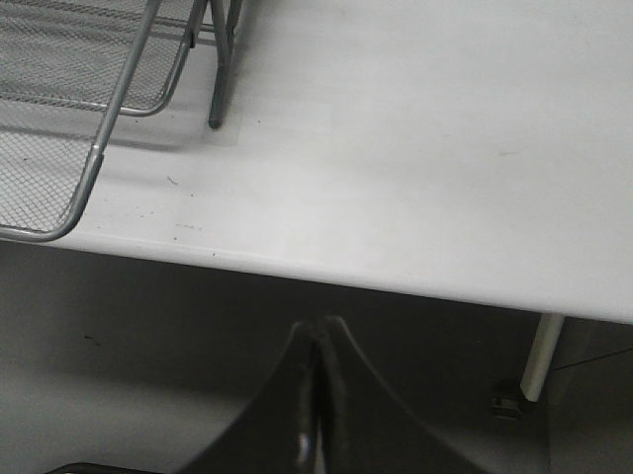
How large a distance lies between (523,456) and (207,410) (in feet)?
2.18

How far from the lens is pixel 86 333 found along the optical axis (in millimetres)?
1109

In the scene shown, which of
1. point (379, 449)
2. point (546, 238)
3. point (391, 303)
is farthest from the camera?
point (391, 303)

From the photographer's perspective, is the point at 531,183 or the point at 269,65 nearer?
the point at 531,183

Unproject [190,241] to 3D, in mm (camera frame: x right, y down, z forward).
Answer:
(-92, 12, 364)

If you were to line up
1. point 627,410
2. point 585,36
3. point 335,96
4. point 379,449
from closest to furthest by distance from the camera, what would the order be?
1. point 379,449
2. point 335,96
3. point 585,36
4. point 627,410

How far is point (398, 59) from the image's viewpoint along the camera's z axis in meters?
0.44

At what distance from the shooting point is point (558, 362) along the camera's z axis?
3.180ft

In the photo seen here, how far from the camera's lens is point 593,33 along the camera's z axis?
457mm

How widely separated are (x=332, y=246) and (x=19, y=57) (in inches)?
12.34

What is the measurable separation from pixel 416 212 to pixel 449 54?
0.536 feet

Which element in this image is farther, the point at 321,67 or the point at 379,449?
the point at 321,67

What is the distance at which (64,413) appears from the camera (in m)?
1.04

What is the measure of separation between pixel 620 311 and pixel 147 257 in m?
0.35

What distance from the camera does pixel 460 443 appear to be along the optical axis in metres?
1.02

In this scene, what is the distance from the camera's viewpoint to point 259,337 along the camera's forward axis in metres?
1.10

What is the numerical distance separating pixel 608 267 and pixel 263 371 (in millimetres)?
836

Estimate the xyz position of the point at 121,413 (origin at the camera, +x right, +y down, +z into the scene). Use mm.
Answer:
(-408, 399, 1043)

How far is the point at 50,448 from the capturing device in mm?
1014

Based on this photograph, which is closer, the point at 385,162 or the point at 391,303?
the point at 385,162

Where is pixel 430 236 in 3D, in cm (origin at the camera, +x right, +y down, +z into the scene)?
(8.9, 0.8, 37.1)

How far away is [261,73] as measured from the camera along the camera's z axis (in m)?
0.43

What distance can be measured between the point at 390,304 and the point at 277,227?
753mm
